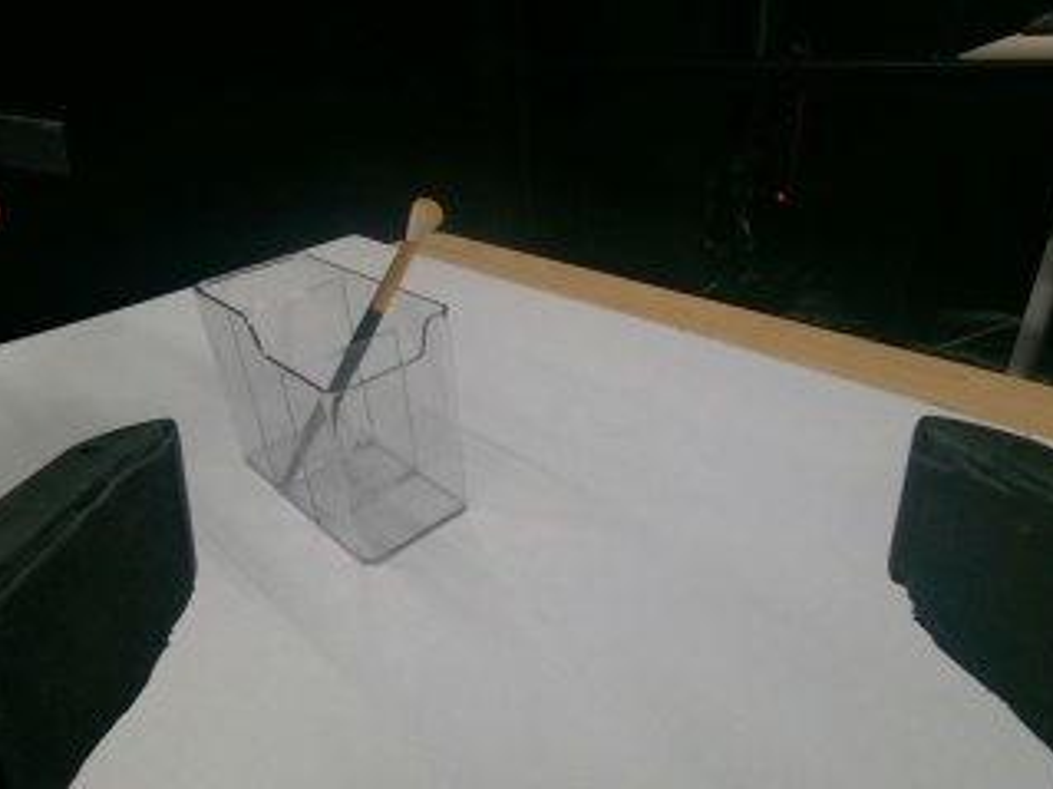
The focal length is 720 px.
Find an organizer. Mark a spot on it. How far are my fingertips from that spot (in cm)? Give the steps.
Where the fingertips would meet: at (531, 434), depth ≈ 11.2 cm
Organizer: at (338, 420), depth ≈ 27.5 cm
Ahead = object depth - fingertip depth = 27.5 - 11.2 = 16.3 cm
Right of the fingertips ≈ -6.1 cm
Down from the fingertips ≈ 0.4 cm
Straight-line distance = sqrt(ahead^2 + right^2 + down^2) = sqrt(16.3^2 + (-6.1)^2 + 0.4^2) = 17.4 cm
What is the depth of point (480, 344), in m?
0.497
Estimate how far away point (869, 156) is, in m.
1.601
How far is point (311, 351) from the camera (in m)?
0.352
